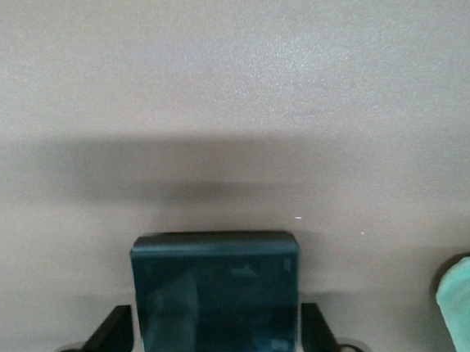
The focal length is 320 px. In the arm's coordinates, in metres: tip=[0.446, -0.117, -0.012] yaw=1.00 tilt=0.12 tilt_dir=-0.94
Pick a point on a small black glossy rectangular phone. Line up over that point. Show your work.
Small black glossy rectangular phone: pixel (215, 286)
Spot straight below the gripper: (216, 313)
Error right in the picture ≈ 0.003 m
Error up in the picture ≈ 0.030 m
Picture right, in the arm's axes = (cos(yaw), sin(yaw)) = (cos(1.00), sin(1.00)) = (0.540, 0.841)
Picture up, in the arm's axes = (-sin(yaw), cos(yaw)) = (-0.841, 0.540)
Move = error right × picture right + error up × picture up = 0.003 × (0.540, 0.841) + 0.030 × (-0.841, 0.540) = (-0.024, 0.019) m
New position = tip + move = (0.446, -0.117) + (-0.024, 0.019) = (0.422, -0.098) m
Length of the move = √((-0.024)² + 0.019²) = 0.031 m
Already lined up (within 0.02 m)? 0.031 ≥ 0.02, so no
